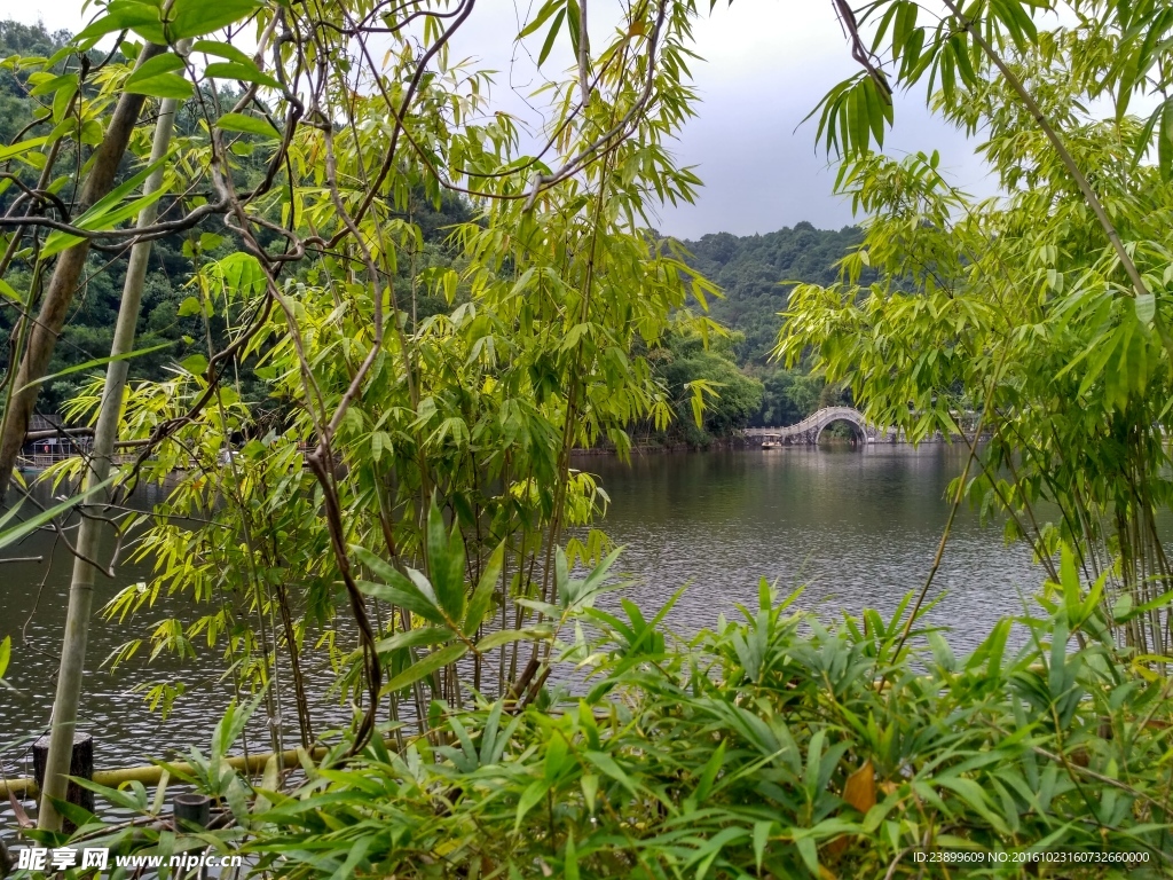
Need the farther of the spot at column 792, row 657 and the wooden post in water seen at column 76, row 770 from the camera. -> wooden post in water seen at column 76, row 770
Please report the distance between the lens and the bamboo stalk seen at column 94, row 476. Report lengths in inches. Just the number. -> 125.9
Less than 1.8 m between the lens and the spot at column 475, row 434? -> No
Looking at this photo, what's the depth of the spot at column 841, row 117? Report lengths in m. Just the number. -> 3.074
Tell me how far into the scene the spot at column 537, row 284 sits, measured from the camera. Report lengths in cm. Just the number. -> 389.1
